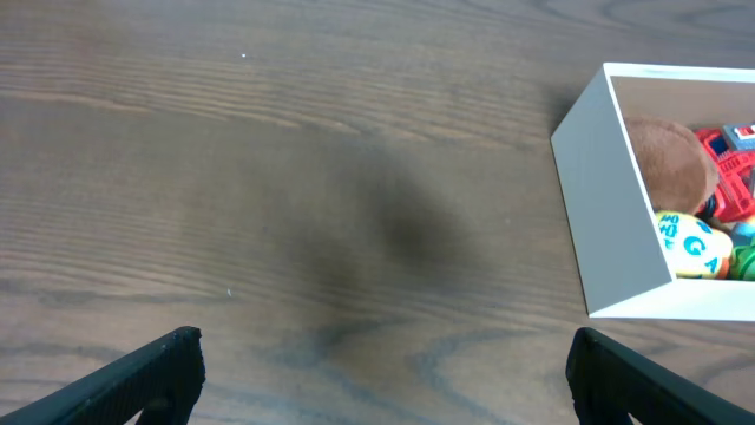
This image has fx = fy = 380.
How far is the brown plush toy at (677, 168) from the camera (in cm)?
29.6
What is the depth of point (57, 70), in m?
0.41
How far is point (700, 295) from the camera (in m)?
0.26
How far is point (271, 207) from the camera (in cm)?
35.3
